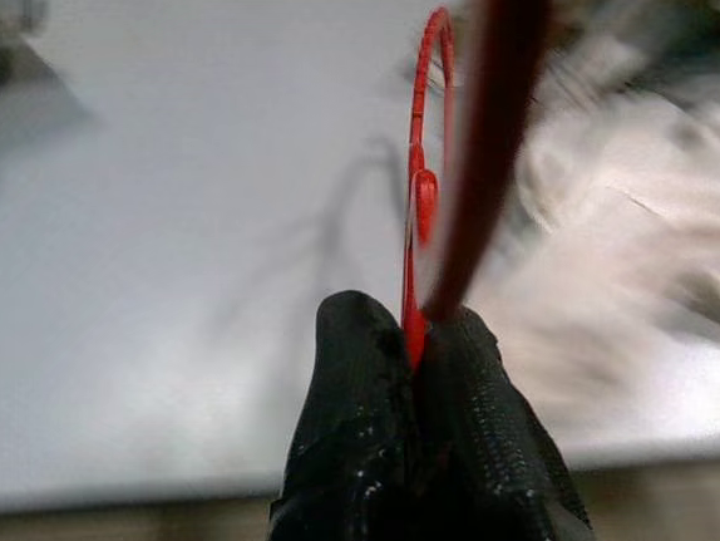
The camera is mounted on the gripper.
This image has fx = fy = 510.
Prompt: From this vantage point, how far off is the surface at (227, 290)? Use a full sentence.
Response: The camera is separated from the surface at (227, 290) by 22.4 cm.

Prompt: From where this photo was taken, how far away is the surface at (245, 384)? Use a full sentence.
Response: In camera coordinates, the surface at (245, 384) has a depth of 18.8 cm.

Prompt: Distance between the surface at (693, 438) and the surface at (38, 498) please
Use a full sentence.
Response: A straight line from the surface at (693, 438) to the surface at (38, 498) would be 21.5 cm long.

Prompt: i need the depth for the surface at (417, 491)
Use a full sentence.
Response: From the viewpoint of this photo, the surface at (417, 491) is 6.0 cm away.

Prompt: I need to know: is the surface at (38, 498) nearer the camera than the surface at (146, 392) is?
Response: Yes

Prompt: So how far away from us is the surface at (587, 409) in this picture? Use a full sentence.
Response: Looking through the camera, the surface at (587, 409) is about 17.1 cm away.

